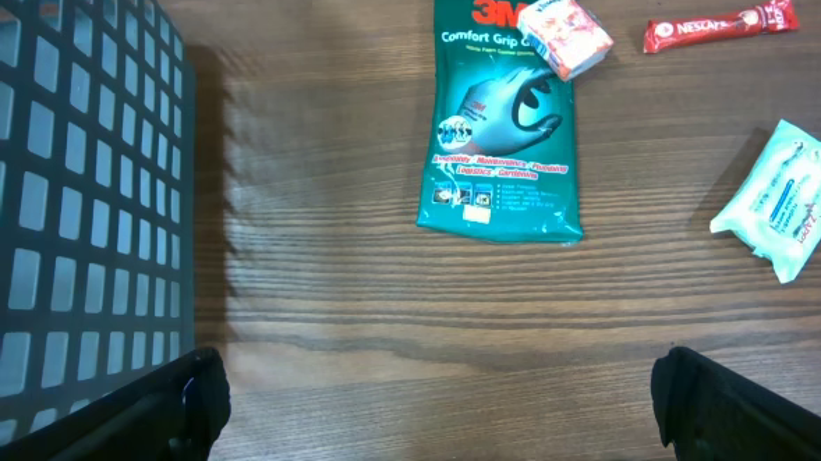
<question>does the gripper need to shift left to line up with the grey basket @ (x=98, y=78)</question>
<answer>Yes.</answer>
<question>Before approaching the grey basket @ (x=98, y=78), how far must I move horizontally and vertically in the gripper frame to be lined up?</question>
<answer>Left by 8.1 in, then up by 1.0 in.</answer>
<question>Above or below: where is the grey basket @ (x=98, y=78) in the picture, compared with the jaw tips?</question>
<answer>Above.</answer>
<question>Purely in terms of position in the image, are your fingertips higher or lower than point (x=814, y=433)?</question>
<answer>Higher.</answer>
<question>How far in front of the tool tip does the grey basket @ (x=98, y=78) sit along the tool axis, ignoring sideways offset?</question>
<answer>7.9 in.</answer>
